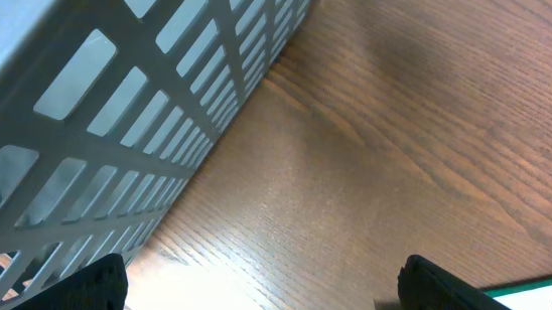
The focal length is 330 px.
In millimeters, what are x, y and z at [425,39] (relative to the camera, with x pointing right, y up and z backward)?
(147, 114, -329)

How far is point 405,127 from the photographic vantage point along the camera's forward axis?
1.034ft

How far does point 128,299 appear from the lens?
0.30m

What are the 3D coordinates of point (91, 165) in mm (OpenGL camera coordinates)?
(-73, -4, -126)

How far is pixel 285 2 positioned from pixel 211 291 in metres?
0.25

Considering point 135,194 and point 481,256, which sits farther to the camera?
point 481,256

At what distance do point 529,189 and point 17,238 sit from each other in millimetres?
374

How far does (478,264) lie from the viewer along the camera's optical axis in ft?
0.96

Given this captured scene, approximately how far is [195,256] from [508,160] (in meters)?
0.30

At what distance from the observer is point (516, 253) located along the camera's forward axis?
29.4cm

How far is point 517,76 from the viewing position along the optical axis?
0.32 metres

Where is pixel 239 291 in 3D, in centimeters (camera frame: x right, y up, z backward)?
(-3.4, -12.5, -29.6)

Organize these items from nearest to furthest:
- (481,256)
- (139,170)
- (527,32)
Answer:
(139,170) < (481,256) < (527,32)

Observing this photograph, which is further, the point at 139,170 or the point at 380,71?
the point at 380,71

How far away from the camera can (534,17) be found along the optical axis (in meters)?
0.33

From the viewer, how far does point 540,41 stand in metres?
0.33

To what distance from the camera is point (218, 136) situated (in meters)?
0.29

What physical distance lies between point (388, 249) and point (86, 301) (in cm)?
27.1

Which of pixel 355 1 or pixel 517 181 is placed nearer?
pixel 517 181

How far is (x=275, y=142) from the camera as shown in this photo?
1.039 feet

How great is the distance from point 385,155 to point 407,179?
0.03 m

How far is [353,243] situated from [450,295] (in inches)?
9.21

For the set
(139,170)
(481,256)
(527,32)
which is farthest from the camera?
(527,32)
